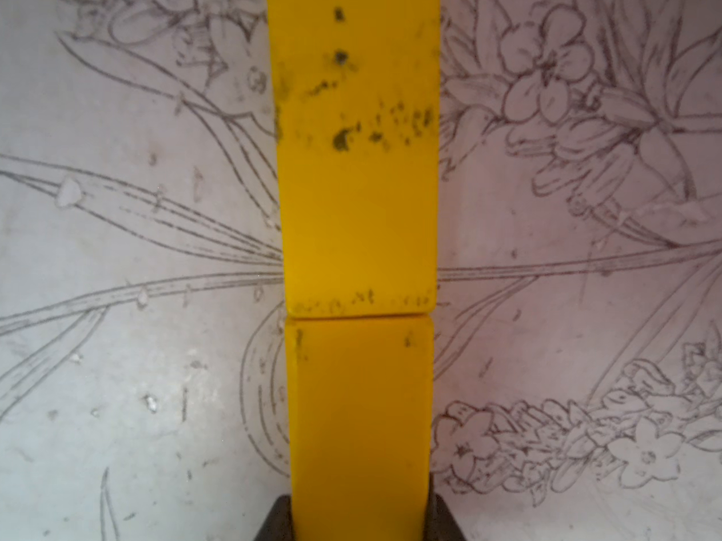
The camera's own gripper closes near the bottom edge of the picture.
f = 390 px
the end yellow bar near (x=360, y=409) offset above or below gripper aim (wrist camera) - up 34 millimetres
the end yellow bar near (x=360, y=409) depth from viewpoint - 79 millimetres
